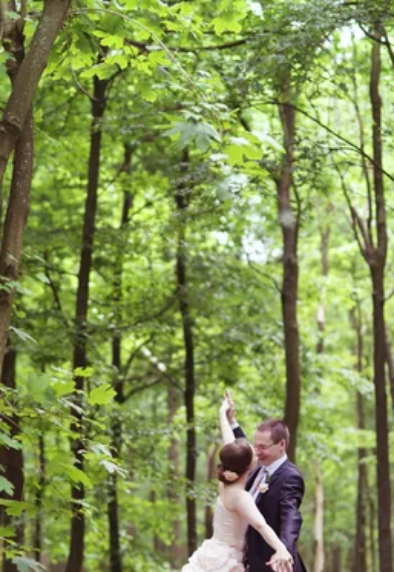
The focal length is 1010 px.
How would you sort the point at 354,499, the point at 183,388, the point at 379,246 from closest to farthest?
the point at 379,246 → the point at 183,388 → the point at 354,499

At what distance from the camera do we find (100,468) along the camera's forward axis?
13753 mm

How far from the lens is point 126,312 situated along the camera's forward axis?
15.3 m

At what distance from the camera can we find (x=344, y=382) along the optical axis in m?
20.3

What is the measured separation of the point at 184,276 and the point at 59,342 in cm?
265

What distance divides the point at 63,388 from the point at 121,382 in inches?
418

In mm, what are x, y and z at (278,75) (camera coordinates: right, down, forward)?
(703, -1819, 8952)

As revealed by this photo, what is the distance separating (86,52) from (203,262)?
970 centimetres

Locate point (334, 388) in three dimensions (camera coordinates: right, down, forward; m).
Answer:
(3.96, 2.95, 29.06)

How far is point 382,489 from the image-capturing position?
12526 mm

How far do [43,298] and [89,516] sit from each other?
9.87m

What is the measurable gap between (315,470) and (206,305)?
10.4 metres

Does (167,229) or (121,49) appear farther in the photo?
(167,229)

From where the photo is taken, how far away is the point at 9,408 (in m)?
5.38

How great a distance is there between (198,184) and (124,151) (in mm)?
6752

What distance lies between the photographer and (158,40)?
5.23m

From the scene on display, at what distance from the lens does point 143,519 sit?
1817cm

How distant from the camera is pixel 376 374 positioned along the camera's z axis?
1269 cm

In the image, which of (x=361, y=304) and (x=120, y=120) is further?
(x=361, y=304)

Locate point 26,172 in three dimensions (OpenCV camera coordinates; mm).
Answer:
(-932, -620, 5559)

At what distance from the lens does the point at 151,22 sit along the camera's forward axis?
5.44m

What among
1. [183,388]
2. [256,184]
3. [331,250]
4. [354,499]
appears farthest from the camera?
[354,499]

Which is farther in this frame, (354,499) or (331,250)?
(354,499)
